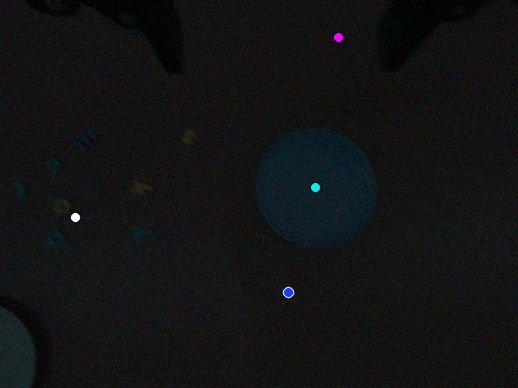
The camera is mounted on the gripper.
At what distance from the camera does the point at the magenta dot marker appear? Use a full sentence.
The camera is separated from the point at the magenta dot marker by 23.7 in.
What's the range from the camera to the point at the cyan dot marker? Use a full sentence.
From the look of it, the point at the cyan dot marker is 22.1 in from the camera.
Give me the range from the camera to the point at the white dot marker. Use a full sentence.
The point at the white dot marker sits 22.0 in from the camera.
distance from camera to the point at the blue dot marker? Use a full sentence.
The point at the blue dot marker sits 21.5 in from the camera.
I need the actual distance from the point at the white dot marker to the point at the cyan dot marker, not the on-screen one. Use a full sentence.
The point at the white dot marker and the point at the cyan dot marker sit about 16.2 in from each other.
